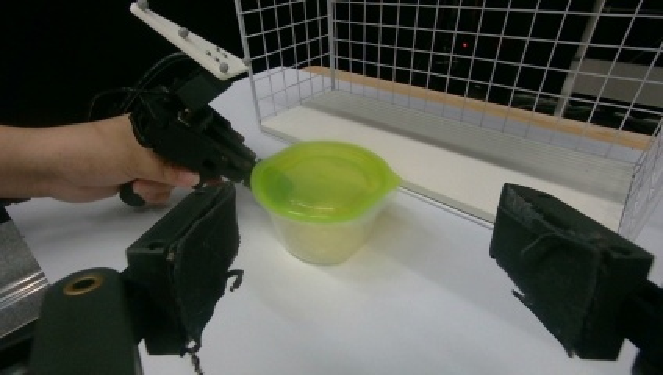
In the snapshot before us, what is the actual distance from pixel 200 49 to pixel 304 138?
19.0 cm

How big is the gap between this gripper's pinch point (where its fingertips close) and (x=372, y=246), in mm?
179

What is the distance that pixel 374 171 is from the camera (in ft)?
0.877

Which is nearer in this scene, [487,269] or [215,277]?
[215,277]

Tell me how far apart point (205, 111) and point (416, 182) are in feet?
0.667

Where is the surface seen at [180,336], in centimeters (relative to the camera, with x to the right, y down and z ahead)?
(-3.0, 3.0, 6.8)

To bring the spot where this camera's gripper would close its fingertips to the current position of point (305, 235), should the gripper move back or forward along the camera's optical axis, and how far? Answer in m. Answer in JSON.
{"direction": "forward", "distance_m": 0.136}

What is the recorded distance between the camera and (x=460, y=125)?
0.420 m

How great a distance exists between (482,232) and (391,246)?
0.265 feet

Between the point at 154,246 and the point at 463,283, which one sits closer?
the point at 154,246

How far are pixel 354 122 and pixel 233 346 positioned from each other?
30.8 centimetres

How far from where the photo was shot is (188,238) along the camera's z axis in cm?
6.9

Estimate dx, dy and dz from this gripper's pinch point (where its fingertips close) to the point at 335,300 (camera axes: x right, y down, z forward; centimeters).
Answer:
(-0.5, 7.3, 13.1)

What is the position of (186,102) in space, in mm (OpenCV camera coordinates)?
(-107, -65, 253)

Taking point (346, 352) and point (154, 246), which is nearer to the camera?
point (154, 246)

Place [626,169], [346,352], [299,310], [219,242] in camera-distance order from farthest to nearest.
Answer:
[626,169] → [299,310] → [346,352] → [219,242]

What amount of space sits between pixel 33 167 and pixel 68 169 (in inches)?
0.94

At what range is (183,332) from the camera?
0.068m

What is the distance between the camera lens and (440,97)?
54.4 centimetres

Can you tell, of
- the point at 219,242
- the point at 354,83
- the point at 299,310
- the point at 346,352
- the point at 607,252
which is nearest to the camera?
the point at 607,252

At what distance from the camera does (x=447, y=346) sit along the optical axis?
21.2 centimetres

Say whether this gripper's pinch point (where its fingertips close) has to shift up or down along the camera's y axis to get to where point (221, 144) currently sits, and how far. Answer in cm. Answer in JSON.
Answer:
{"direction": "up", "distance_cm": 4.5}

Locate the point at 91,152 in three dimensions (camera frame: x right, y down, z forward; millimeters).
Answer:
(-183, -28, 258)

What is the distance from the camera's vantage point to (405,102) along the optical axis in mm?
514

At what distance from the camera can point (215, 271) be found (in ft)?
0.265

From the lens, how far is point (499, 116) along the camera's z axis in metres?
0.466
